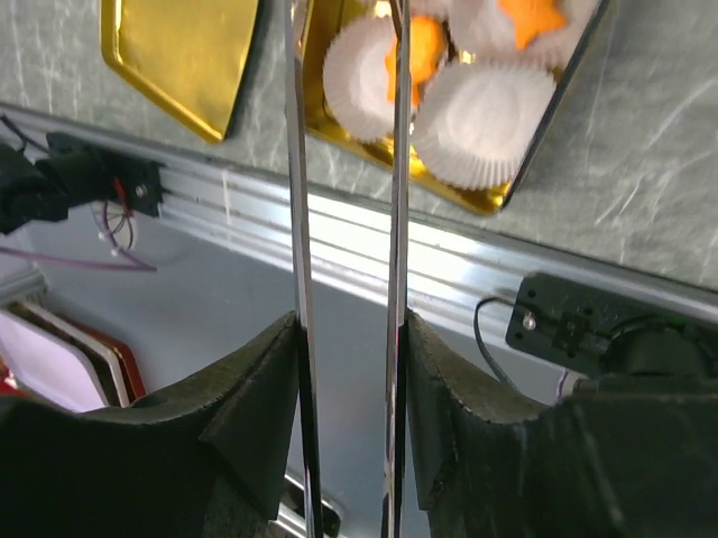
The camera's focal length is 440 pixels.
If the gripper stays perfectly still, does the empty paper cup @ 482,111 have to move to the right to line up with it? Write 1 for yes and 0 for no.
0

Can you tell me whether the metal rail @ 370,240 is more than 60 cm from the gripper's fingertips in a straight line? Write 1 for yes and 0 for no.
0

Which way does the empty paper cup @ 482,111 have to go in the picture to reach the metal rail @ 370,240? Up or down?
down

